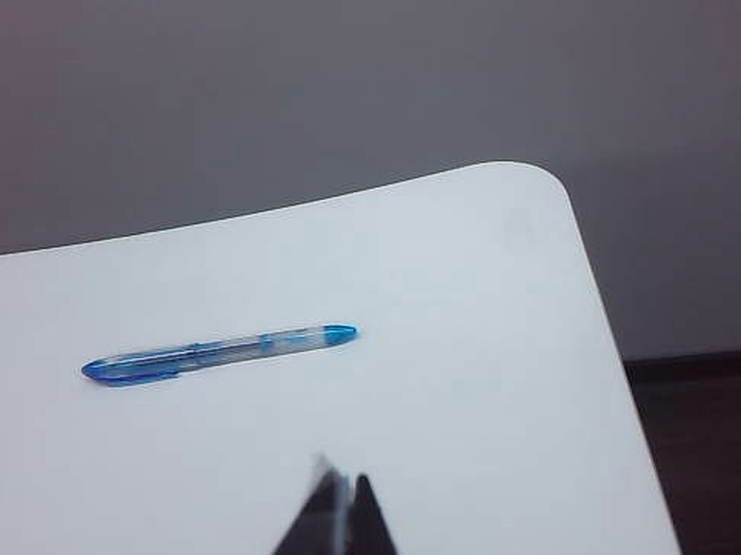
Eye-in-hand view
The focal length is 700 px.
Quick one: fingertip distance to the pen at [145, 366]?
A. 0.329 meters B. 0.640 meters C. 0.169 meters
A
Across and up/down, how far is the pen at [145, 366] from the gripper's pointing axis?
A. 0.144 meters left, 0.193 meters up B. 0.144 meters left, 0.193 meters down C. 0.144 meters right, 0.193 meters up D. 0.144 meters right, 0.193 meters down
B
